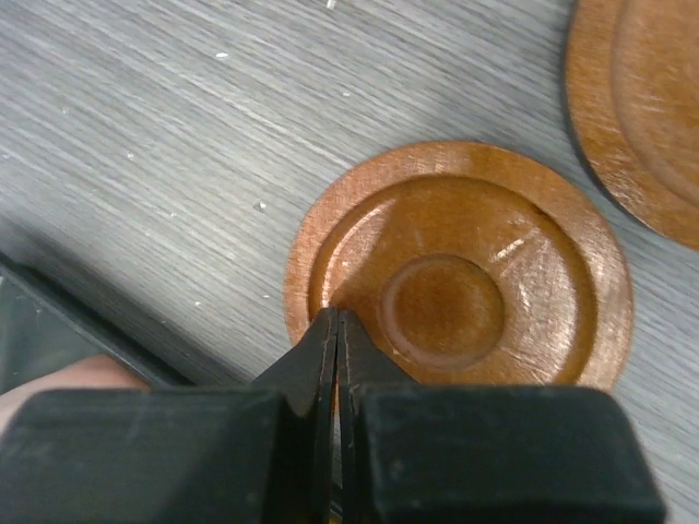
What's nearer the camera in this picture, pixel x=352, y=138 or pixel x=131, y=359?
pixel x=352, y=138
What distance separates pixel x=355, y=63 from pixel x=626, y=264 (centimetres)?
10.1 centimetres
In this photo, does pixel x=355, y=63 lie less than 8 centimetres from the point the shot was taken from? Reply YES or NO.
NO
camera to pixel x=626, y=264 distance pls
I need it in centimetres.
11.9 centimetres
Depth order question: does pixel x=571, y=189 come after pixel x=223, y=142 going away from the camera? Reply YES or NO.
NO
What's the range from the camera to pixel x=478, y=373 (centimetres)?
14.2 centimetres
